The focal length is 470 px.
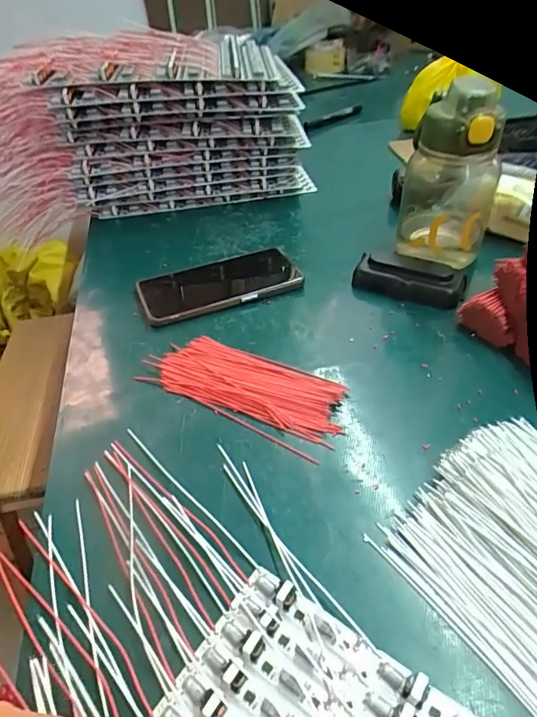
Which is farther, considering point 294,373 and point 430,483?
point 294,373

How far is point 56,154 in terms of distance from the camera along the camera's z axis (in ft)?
1.903

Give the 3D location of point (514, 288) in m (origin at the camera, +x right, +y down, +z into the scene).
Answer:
(0.205, -0.058, 0.389)

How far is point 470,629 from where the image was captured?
247 millimetres

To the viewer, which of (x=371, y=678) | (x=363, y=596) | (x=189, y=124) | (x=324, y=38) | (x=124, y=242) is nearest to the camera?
(x=371, y=678)

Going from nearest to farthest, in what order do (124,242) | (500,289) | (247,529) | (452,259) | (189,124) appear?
(247,529) → (500,289) → (452,259) → (189,124) → (124,242)

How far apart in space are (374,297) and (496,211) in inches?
6.83

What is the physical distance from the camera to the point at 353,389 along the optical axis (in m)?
0.378

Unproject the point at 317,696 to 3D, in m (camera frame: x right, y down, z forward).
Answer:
(0.024, 0.164, 0.227)

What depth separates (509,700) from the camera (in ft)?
0.738

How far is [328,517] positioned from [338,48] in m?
1.015

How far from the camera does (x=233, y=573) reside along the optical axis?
0.272m

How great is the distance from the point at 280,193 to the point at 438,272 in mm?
270

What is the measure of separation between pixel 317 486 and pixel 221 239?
1.139 ft

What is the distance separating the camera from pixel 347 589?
26.5 centimetres

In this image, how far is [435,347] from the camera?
0.407 metres

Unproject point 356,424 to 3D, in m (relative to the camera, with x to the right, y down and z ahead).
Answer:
(0.066, 0.050, 0.351)

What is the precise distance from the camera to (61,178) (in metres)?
0.581

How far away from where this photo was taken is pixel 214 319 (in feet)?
1.485

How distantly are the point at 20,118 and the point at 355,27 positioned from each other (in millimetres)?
689

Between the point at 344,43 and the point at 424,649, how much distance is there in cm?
108.4

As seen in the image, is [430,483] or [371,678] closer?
[371,678]

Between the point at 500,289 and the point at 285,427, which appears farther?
the point at 500,289
